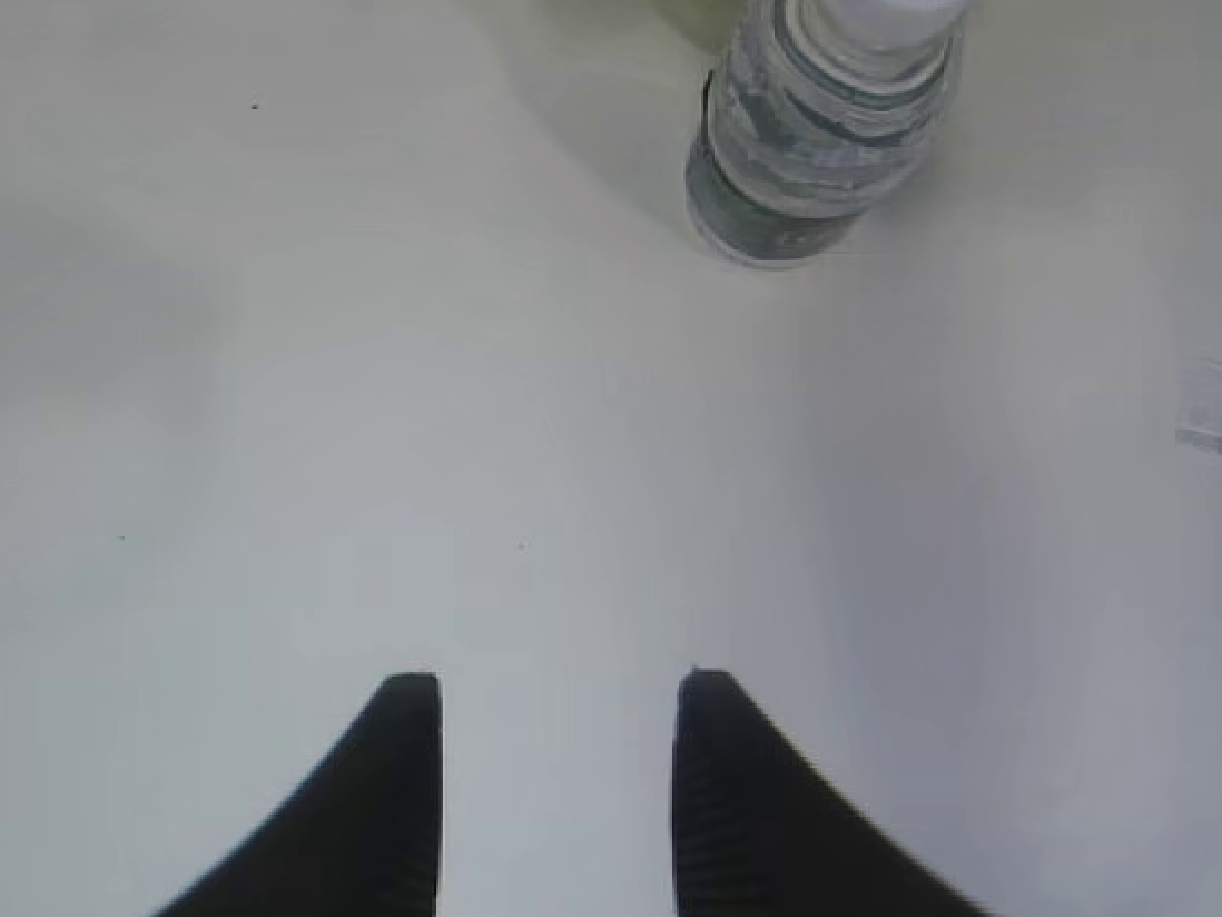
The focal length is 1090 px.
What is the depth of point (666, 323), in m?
0.388
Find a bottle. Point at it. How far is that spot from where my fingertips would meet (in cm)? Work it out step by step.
Where the fingertips would meet: at (559, 787), depth: about 12.0 cm
Bottle: at (829, 94), depth: about 25.0 cm
Forward = object depth - fingertip depth = 25.0 - 12.0 = 13.0 cm
Right of the fingertips: about 6.4 cm
Down from the fingertips: about -11.9 cm
Distance = sqrt(forward^2 + right^2 + down^2) = sqrt(13.0^2 + 6.4^2 + (-11.9)^2) = 18.8 cm
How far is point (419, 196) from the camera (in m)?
0.395
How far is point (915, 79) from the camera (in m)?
0.244
